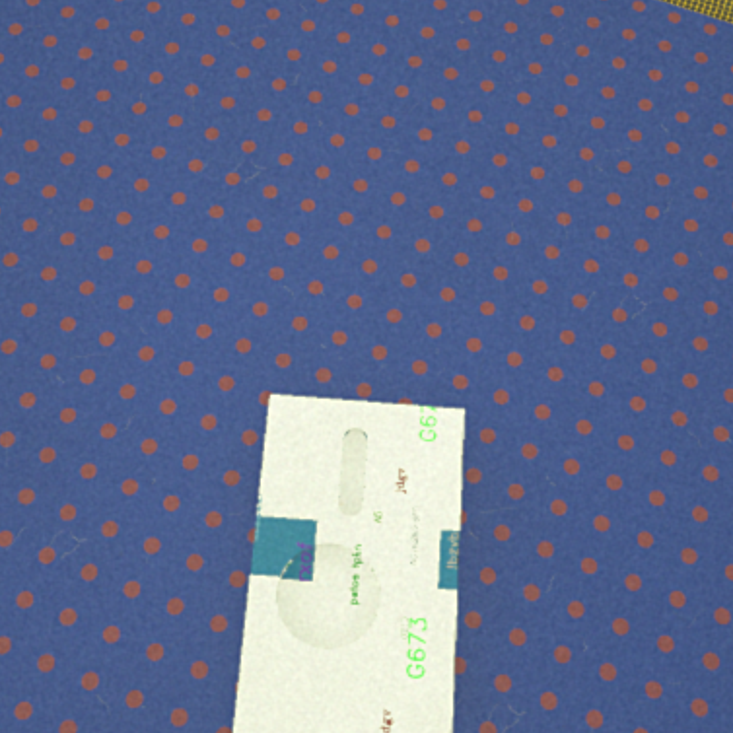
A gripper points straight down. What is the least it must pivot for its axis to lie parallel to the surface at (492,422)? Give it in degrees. 90
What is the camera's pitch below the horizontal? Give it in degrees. 69
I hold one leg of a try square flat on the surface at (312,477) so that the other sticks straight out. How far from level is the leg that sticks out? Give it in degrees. 90
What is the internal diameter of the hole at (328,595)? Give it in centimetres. 3
